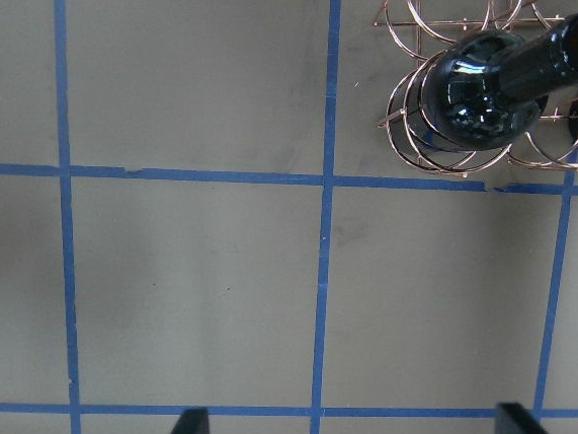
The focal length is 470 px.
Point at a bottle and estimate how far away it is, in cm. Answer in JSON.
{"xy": [484, 93], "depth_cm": 26.5}
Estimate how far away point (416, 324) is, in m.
0.479
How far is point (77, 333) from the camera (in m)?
0.462
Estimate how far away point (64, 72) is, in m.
0.419
